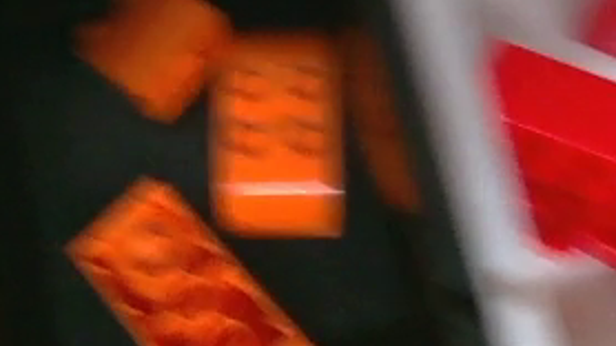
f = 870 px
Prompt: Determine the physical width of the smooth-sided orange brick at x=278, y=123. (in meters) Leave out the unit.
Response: 0.037

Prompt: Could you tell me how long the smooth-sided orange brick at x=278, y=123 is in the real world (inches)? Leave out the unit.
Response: 2.3

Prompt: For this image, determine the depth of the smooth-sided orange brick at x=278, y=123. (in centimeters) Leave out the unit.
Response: 24.6

